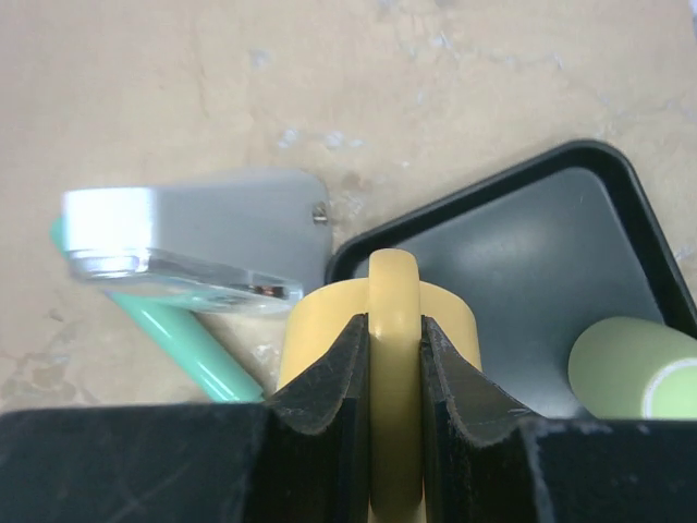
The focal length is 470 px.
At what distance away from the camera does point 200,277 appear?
0.733ft

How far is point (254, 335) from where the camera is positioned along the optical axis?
39.0 centimetres

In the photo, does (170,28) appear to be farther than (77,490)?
Yes

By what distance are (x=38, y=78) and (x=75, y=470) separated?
484 millimetres

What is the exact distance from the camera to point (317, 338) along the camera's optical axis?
0.161 metres

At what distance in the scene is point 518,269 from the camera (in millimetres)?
352

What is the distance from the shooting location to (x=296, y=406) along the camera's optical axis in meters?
0.082

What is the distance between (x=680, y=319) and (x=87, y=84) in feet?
1.654

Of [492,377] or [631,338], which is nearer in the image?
[631,338]

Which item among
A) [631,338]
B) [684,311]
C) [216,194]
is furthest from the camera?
[684,311]

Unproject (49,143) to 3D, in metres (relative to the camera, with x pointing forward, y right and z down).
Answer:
(0.423, -0.248, -0.099)

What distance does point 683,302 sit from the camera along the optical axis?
310mm

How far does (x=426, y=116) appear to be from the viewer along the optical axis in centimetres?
36.6

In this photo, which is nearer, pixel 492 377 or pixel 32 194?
pixel 492 377

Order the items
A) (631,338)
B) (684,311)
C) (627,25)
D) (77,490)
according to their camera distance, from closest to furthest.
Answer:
1. (77,490)
2. (631,338)
3. (684,311)
4. (627,25)

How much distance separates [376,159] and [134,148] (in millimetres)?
201

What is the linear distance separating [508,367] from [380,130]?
0.210 meters

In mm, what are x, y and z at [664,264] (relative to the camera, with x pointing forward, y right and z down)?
(313, 226, 2)

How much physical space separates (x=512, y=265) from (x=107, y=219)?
271mm

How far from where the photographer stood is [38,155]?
425 mm

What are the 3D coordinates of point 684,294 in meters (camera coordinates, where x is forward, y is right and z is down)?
(0.308, 0.237, 0.023)

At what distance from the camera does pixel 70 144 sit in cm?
42.0

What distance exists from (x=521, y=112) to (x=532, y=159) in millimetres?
48
